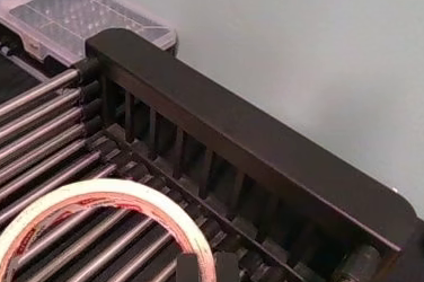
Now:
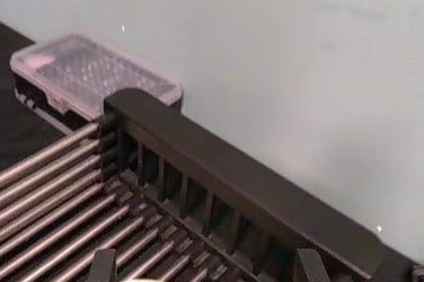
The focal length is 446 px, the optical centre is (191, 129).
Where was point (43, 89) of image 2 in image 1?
[18, 33]
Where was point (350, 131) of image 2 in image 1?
[369, 80]
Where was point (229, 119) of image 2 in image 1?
[229, 67]
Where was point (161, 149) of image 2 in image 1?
[153, 100]
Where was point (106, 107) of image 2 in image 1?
[88, 51]
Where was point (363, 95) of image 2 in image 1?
[389, 37]
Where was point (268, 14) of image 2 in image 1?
out of view
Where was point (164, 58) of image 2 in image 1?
out of view
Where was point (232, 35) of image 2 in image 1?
out of view
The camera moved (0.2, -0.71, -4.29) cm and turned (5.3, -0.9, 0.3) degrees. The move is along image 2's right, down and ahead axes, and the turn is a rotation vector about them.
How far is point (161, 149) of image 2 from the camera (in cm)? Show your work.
Match in image 1: (153, 100)
Lens distortion: small
Without the rotation = (153, 100) rotated by (-5.3, 0.9, -0.3) degrees = (160, 141)
Parallax in y = 141 - 149 = -8 px, too small to triangulate
Depth ~ 30.7 cm
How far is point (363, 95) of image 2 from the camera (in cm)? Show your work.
Match in image 1: (389, 37)
Lens distortion: small
Without the rotation = (389, 37) rotated by (-5.3, 0.9, -0.3) degrees = (394, 78)
Parallax in x = 394 - 363 = 31 px
Pixels from centre = 394 - 191 = 203 px
Depth = (focal length * move right - pixels from centre * move ahead) / parallax = (446 * 0.2 - 203 * (-4.29)) / 31 = (89.2 - (-870.87)) / 31 = 960.07 / 31 = 31.0 cm
